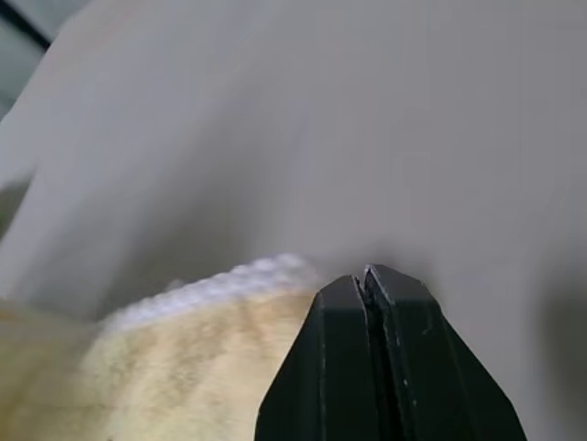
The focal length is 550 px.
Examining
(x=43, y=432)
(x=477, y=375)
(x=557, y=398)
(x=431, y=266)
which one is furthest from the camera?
(x=43, y=432)

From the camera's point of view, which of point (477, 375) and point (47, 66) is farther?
point (47, 66)

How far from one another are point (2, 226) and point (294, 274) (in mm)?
413

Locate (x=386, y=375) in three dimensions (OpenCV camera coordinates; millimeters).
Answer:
(12, 19, 67)

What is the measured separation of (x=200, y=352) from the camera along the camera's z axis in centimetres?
14.7

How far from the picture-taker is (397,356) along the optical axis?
0.068 meters

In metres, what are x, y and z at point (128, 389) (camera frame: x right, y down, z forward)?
(-0.050, 0.052, 0.166)

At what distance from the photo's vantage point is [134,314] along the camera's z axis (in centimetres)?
19.1

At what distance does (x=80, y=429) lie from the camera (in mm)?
173

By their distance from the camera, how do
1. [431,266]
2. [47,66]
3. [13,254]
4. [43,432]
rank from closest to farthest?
[431,266] < [43,432] < [13,254] < [47,66]

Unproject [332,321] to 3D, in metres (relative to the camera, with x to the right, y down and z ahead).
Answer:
(0.005, 0.014, 0.073)

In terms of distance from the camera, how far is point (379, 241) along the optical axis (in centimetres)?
15.3

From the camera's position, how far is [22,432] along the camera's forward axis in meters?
0.190

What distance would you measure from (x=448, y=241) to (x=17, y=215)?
1.354ft

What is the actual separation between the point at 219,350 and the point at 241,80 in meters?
0.172

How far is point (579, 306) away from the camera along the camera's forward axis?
4.22 inches

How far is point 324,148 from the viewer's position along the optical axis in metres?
0.199

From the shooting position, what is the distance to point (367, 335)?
7.2cm

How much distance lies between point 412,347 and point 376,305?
0.012 m

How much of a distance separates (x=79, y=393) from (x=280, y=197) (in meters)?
0.097

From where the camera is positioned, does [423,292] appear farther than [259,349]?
No

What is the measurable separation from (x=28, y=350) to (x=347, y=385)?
188 millimetres

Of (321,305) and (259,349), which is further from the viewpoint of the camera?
(259,349)
